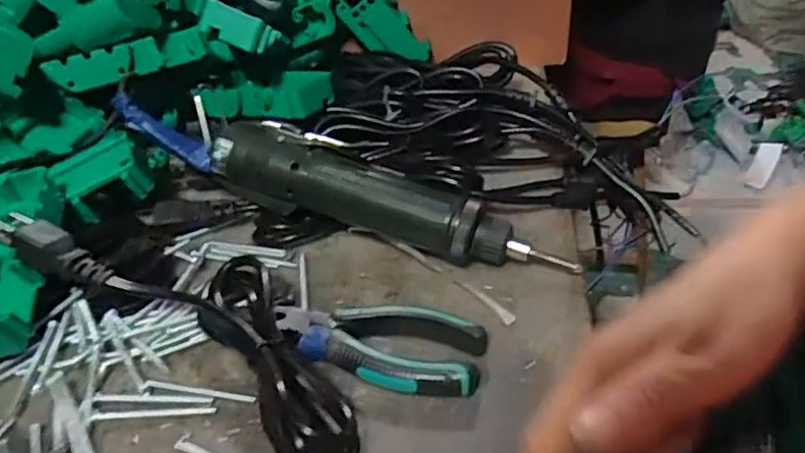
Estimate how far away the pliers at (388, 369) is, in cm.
34.4
